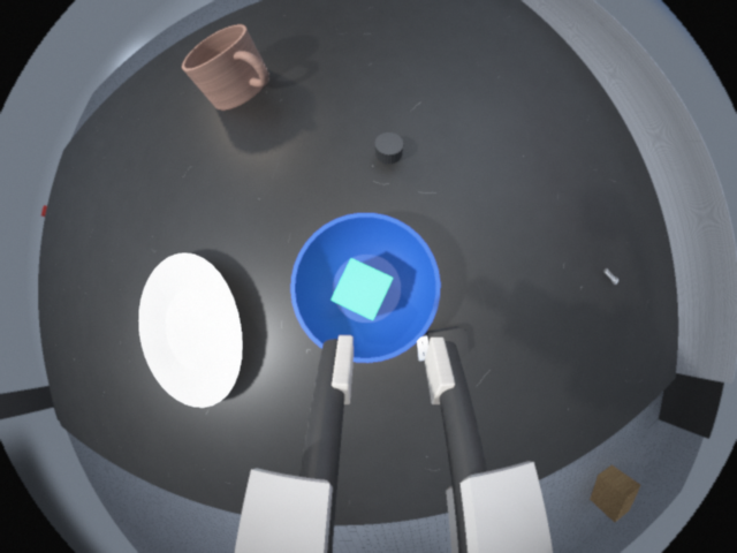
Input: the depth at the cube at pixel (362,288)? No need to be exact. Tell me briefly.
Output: It's roughly 160 millimeters from the lens.
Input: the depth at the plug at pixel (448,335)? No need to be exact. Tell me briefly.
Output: Somewhere near 178 millimeters.
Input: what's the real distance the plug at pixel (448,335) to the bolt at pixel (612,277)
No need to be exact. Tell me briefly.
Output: That's roughly 202 millimeters.
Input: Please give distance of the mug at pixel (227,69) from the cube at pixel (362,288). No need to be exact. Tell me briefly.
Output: Straight line: 265 millimeters.
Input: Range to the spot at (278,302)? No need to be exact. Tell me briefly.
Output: Roughly 198 millimeters from the viewpoint.
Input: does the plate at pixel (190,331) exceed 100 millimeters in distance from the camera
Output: Yes.
